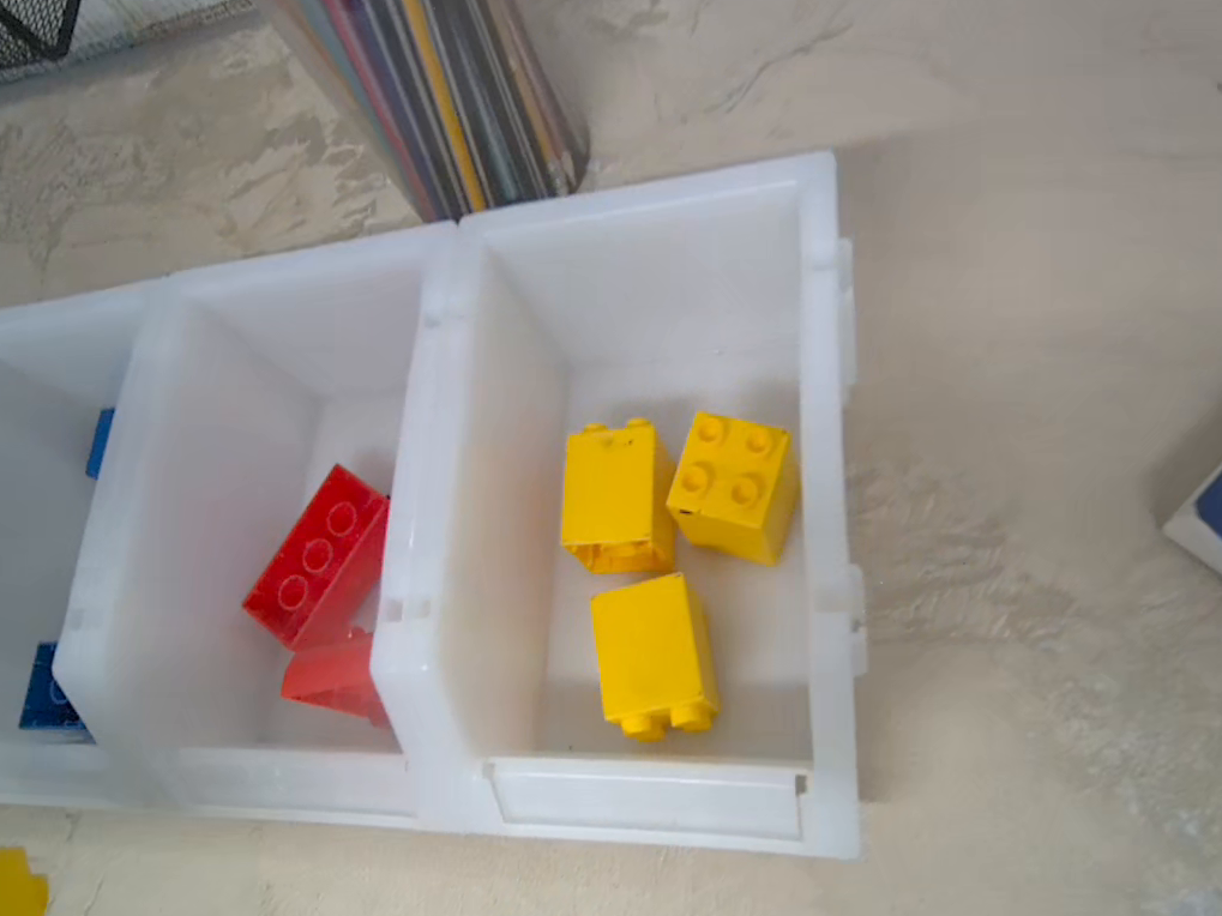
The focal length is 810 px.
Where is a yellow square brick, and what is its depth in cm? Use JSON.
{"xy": [613, 464], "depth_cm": 27.3}
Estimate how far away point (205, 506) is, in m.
0.304
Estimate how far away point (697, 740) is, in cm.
27.0
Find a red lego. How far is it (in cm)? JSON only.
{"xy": [318, 579], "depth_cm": 31.6}
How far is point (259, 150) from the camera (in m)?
0.438
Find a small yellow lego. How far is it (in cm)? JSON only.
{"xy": [654, 649], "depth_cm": 25.1}
